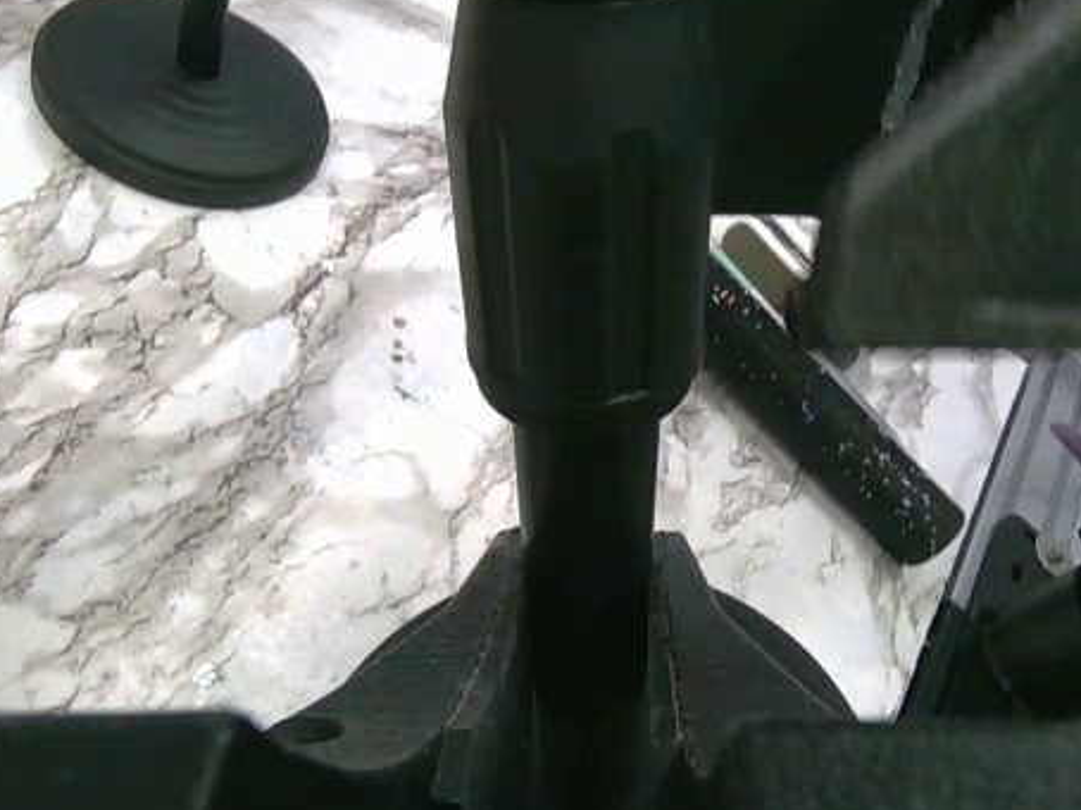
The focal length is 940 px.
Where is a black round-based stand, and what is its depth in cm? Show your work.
Position in the image: (158, 84)
Edge pixels: (32, 77), (252, 24)
Apparent size = √((252 − 32)² + (77 − 24)²) = 226 px
Actual size ≈ 9.5 cm
Distance = focal length × actual size / apparent size = 940 × 9.5 / 226 = 39.5 cm
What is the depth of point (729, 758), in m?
0.033
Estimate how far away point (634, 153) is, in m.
0.076
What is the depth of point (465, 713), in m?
0.078
